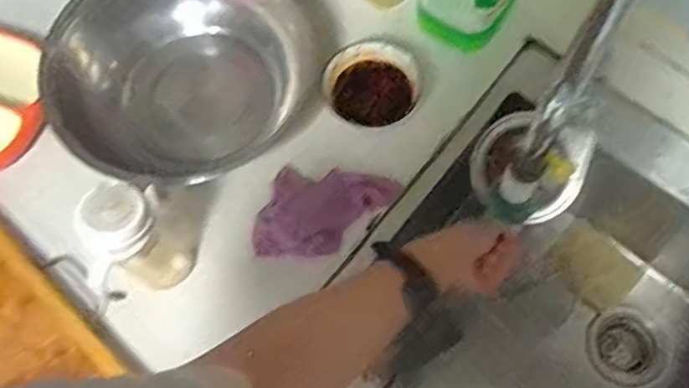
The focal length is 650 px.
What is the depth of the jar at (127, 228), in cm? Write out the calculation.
Edges: (87, 192), (178, 284)
Real size ≈ 12.6 cm
Size in the image = √((178 - 87)² + (284 - 192)²) = 129 px
Depth = focal length × real size / size in the image = 650 × 12.6 / 129 = 63.5 cm
